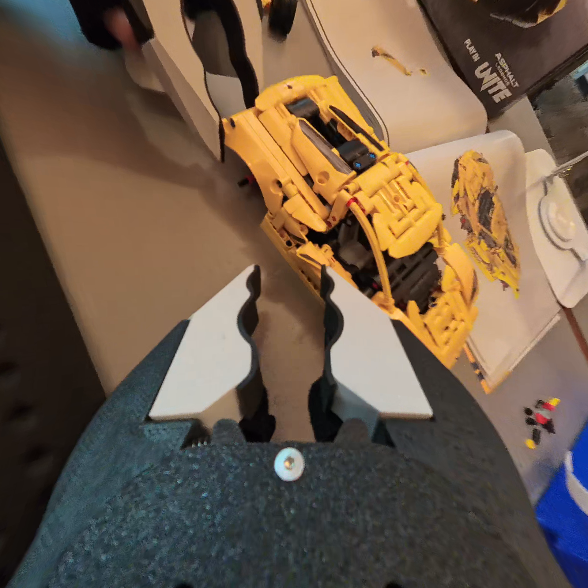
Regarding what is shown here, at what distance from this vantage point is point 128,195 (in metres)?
0.169

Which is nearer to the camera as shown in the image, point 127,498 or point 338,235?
point 127,498

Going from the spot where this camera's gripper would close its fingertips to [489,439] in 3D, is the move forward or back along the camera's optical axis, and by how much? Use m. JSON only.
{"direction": "back", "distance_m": 0.095}

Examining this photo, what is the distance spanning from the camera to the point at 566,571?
8.57 inches

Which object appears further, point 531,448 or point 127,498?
point 531,448

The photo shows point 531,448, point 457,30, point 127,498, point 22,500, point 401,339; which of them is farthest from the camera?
point 457,30

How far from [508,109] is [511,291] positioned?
28.7 centimetres

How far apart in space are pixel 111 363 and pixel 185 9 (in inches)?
9.26

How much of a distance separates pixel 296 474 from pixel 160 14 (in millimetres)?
198

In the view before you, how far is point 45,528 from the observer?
4.5 cm

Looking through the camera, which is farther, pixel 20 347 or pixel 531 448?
pixel 531 448

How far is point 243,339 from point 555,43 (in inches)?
18.64

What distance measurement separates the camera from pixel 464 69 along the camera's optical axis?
34.3 centimetres

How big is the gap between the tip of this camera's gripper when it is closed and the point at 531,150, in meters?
0.493

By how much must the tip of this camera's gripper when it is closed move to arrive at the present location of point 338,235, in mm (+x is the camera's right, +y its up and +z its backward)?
(32, 26, -24)

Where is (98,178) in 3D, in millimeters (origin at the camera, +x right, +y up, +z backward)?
(-130, 77, -164)

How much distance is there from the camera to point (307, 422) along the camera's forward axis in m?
0.185

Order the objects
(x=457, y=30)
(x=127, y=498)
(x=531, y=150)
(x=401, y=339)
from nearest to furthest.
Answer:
(x=127, y=498)
(x=401, y=339)
(x=457, y=30)
(x=531, y=150)

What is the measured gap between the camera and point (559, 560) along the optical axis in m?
0.218

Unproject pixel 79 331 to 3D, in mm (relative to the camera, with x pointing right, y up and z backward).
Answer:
(-124, -21, -142)

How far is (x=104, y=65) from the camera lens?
0.178 meters

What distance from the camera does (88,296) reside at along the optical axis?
150mm

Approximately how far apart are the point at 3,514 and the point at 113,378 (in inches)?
2.51

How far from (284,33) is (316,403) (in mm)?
349

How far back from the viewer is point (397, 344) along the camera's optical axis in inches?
3.24

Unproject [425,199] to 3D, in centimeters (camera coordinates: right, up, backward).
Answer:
(9.4, 6.8, -17.7)

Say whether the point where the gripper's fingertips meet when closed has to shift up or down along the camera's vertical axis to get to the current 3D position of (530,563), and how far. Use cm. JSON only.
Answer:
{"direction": "down", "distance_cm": 6.0}
